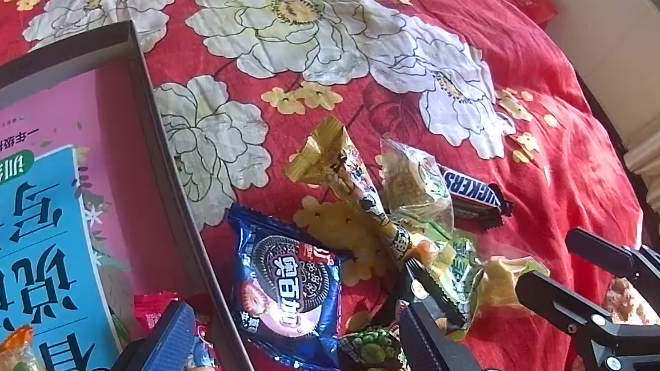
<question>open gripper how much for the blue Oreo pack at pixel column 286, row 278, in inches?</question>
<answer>Probably around 2.0 inches.</answer>
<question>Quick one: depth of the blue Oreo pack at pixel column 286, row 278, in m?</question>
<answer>Depth: 0.167 metres.</answer>
